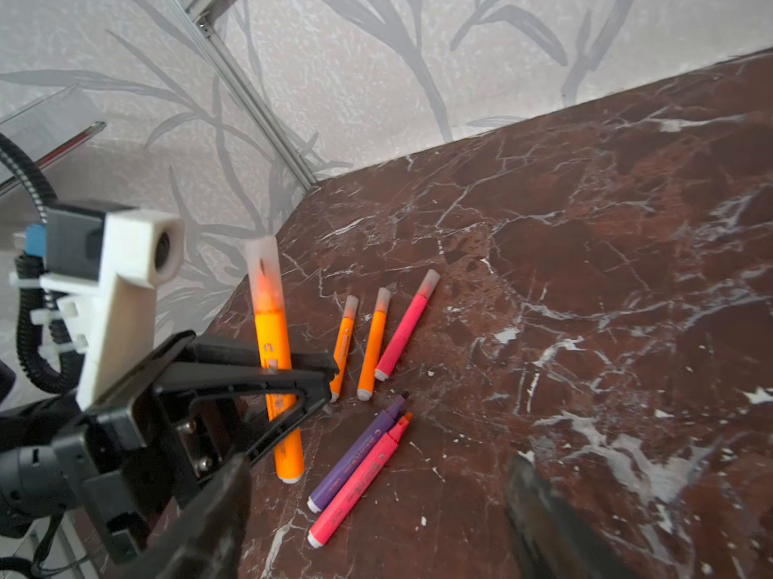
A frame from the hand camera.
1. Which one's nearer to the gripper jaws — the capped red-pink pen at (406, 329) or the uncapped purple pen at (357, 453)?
uncapped purple pen
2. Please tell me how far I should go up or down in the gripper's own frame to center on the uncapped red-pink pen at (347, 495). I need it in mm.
195 down
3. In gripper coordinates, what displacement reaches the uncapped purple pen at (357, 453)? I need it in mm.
12 to the left, 184 down and 146 forward
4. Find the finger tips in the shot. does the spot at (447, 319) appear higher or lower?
higher
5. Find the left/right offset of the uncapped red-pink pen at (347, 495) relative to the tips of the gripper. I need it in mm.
19 to the left
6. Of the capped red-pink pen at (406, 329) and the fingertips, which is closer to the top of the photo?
the capped red-pink pen at (406, 329)
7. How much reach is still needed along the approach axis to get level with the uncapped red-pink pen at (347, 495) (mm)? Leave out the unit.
117
